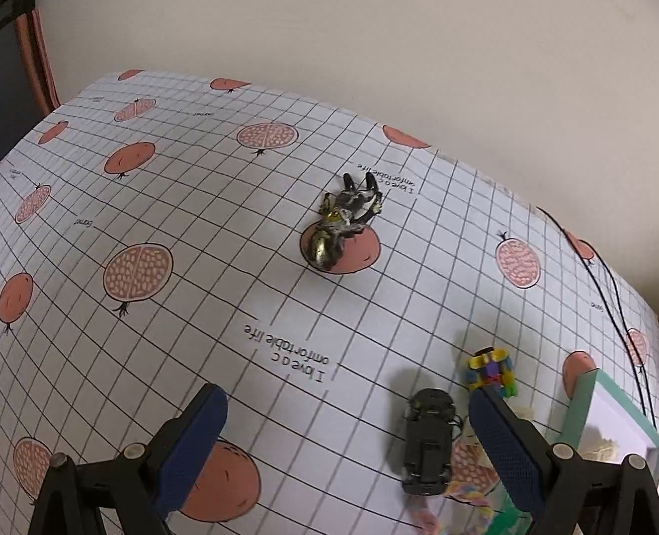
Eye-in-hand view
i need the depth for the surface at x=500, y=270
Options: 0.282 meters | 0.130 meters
0.282 meters
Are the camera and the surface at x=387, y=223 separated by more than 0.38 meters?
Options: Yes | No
No
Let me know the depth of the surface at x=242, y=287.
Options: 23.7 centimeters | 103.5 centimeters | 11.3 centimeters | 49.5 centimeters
23.7 centimeters
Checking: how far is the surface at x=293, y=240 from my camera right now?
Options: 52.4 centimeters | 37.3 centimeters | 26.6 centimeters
26.6 centimeters
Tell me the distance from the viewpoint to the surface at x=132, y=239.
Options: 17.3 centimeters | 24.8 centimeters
24.8 centimeters
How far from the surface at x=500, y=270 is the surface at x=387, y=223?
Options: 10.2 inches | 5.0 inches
5.0 inches
